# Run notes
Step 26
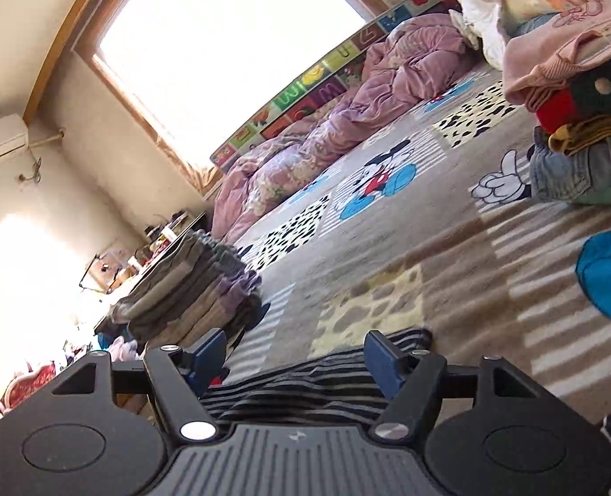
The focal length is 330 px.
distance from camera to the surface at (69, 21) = 1.37 meters
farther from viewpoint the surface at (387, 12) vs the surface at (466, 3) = the surface at (387, 12)
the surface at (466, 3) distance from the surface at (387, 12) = 0.77 meters
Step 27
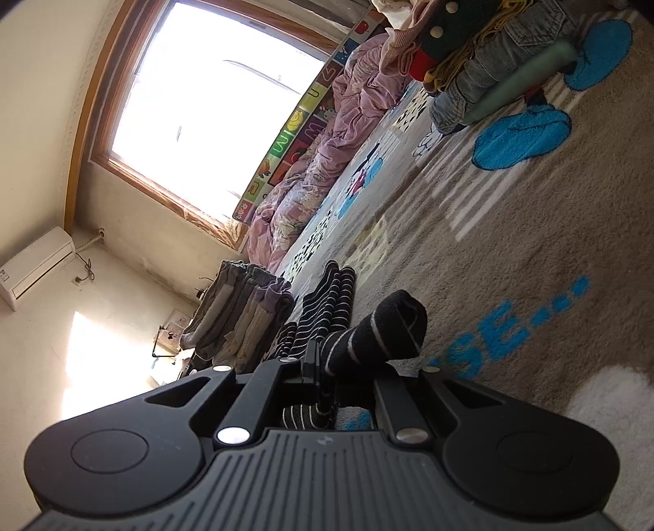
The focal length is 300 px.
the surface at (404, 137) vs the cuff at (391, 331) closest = the cuff at (391, 331)
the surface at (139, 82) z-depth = 1.60 meters
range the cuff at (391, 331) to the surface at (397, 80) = 1.33 meters
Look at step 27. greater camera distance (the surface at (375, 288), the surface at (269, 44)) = the surface at (269, 44)
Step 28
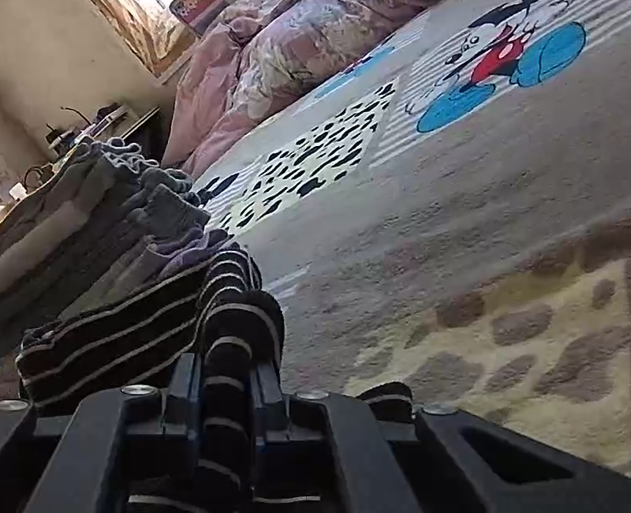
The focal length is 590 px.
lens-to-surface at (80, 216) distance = 0.46 meters
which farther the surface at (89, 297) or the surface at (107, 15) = the surface at (107, 15)
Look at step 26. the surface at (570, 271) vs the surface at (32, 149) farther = the surface at (32, 149)
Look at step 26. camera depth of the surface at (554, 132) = 0.20 meters
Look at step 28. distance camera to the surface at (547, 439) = 0.18 meters
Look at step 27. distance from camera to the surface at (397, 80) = 1.07 meters
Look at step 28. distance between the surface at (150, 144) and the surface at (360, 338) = 1.85 meters
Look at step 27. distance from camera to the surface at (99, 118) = 1.70 meters
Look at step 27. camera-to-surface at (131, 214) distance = 2.14 meters
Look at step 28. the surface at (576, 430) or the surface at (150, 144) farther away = the surface at (150, 144)
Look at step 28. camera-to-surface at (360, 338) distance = 0.32 meters
